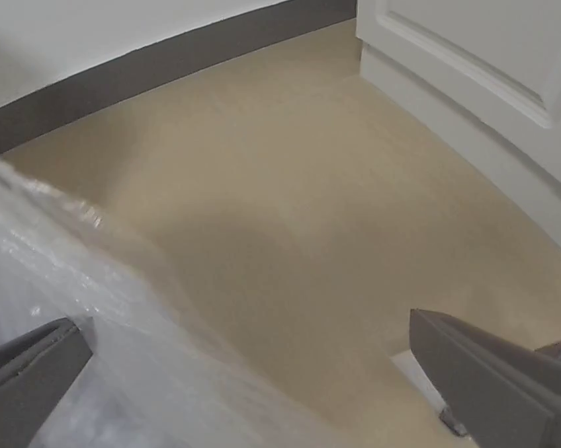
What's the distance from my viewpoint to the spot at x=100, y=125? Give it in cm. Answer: 57.5 cm.
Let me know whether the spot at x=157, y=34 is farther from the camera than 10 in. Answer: Yes.
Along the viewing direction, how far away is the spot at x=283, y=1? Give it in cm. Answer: 61.9 cm.
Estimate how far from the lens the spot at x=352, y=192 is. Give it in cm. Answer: 46.5 cm.
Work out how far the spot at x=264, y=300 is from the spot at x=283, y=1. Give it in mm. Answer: 593 mm.
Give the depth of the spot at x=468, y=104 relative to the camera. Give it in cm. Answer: 40.3 cm.
